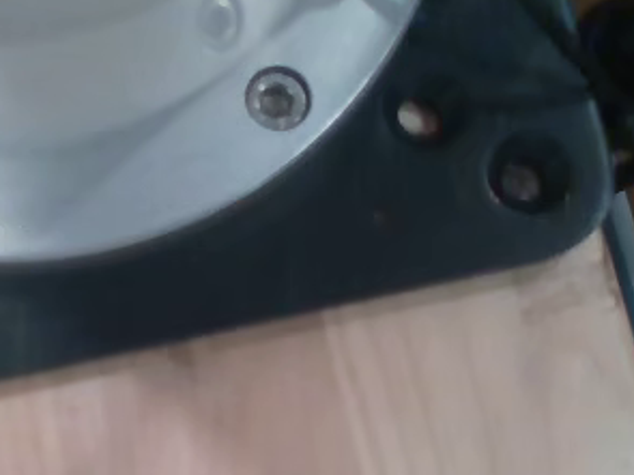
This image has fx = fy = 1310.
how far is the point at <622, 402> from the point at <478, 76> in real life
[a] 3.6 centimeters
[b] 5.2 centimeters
b
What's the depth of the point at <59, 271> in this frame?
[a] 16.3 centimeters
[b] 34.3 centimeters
a
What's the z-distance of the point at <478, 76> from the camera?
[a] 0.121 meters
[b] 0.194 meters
b
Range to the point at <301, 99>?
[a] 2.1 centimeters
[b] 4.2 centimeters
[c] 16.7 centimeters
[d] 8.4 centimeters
c
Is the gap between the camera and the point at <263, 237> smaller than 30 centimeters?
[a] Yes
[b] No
a
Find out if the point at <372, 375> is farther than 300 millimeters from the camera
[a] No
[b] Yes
a
